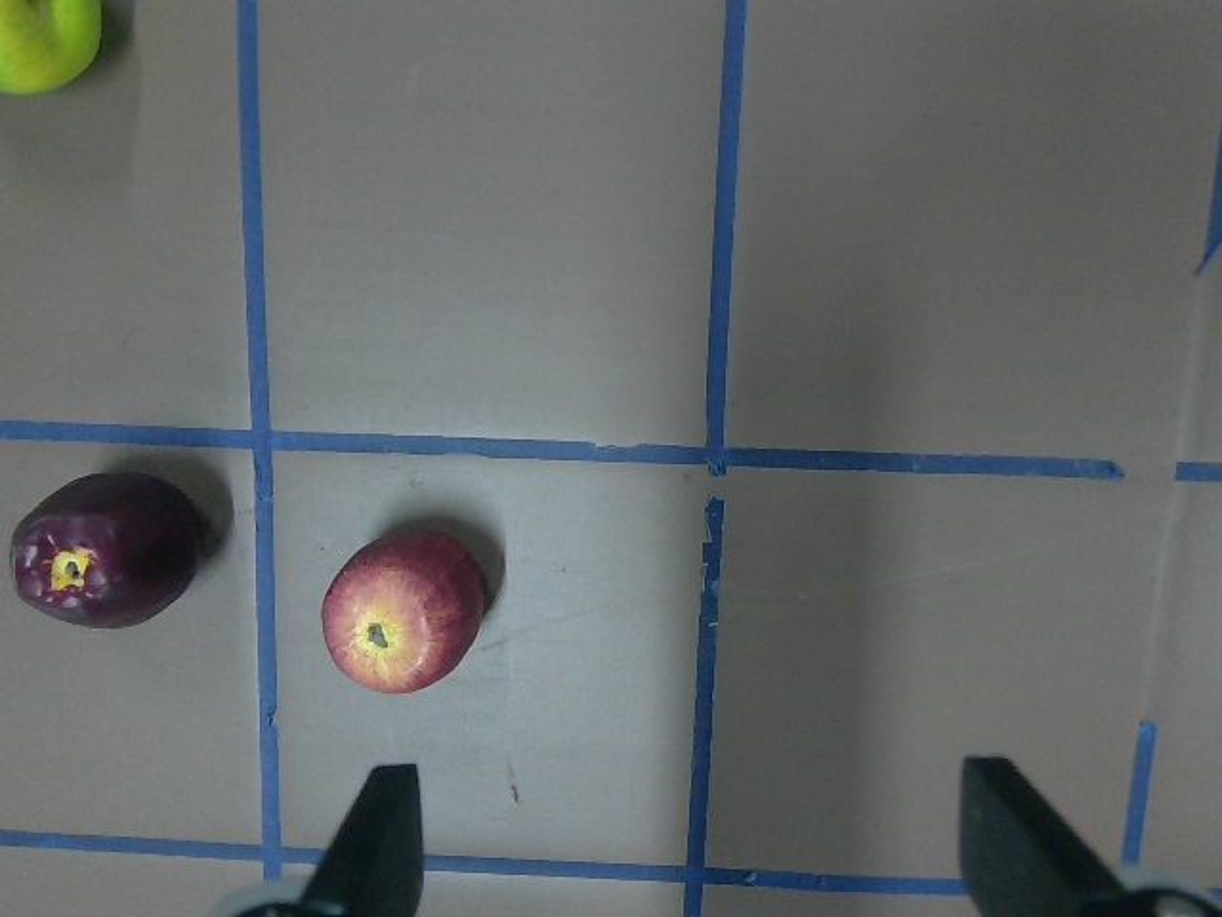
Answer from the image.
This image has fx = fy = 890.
estimated width of the red apple at [401, 612]:
0.08 meters
the green apple at [44, 37] z-depth:
0.40 meters
